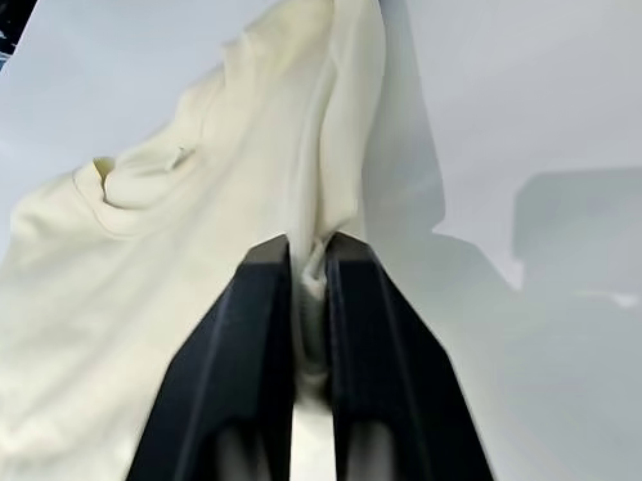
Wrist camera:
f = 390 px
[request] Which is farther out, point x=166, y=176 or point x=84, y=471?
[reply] Point x=166, y=176.
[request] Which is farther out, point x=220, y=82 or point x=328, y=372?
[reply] Point x=220, y=82.
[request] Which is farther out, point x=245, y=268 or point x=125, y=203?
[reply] Point x=125, y=203.
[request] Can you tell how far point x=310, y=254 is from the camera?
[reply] 87 mm.
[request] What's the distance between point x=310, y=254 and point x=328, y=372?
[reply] 27 mm.
